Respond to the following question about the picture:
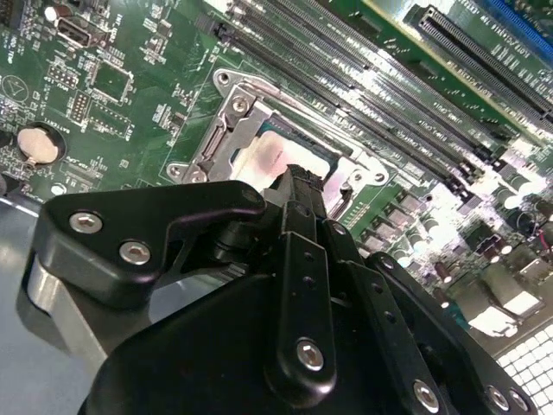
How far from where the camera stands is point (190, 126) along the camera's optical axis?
6.78 inches

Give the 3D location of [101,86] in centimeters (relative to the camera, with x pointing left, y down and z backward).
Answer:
(8.3, -5.8, -16.3)

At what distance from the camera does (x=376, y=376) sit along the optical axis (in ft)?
0.233

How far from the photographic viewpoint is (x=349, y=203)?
18.2 centimetres

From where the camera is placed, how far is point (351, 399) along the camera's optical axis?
6.5cm

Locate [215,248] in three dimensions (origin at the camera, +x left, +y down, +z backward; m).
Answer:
(0.018, 0.013, -0.107)

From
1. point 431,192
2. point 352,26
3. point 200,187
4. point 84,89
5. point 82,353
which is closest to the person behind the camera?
point 82,353

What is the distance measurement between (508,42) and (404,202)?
84 millimetres

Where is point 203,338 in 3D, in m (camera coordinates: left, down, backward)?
(0.013, 0.025, -0.063)

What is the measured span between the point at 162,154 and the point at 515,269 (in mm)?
209

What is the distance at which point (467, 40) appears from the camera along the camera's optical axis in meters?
0.140

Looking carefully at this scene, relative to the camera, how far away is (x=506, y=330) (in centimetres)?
19.7

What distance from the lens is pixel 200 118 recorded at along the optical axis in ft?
0.557

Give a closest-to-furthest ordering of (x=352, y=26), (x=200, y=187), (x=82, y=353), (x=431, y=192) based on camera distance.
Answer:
1. (x=82, y=353)
2. (x=200, y=187)
3. (x=352, y=26)
4. (x=431, y=192)

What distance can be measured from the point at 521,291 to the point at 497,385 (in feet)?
0.434

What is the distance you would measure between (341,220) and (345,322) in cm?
11.6

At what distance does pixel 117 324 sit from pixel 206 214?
0.122ft

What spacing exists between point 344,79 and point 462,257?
0.132 m

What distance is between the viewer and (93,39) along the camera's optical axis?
14.5cm

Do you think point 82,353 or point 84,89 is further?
point 84,89

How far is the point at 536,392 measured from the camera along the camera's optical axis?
0.176 m

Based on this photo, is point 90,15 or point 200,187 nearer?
point 200,187

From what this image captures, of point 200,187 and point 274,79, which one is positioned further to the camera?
point 274,79
